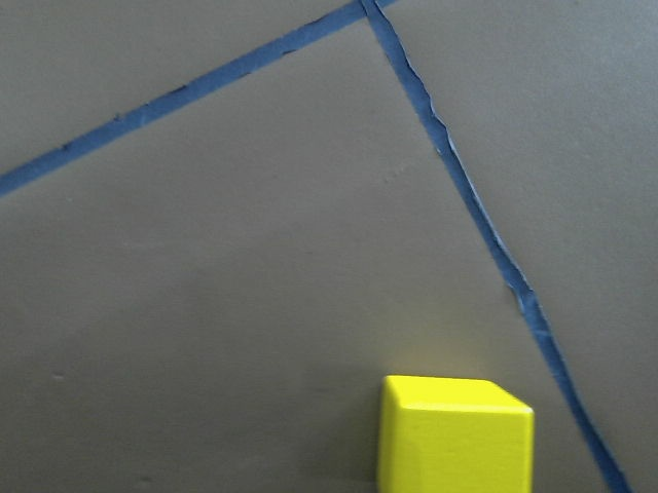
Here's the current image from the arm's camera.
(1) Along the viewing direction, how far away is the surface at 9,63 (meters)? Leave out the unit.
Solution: 0.236
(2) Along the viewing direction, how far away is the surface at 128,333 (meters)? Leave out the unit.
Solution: 0.227
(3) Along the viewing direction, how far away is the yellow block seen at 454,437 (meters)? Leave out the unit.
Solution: 0.174
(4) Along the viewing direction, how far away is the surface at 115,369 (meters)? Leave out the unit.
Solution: 0.226
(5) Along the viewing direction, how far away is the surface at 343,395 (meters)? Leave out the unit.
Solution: 0.224
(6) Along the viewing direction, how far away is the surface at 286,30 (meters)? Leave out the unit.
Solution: 0.236
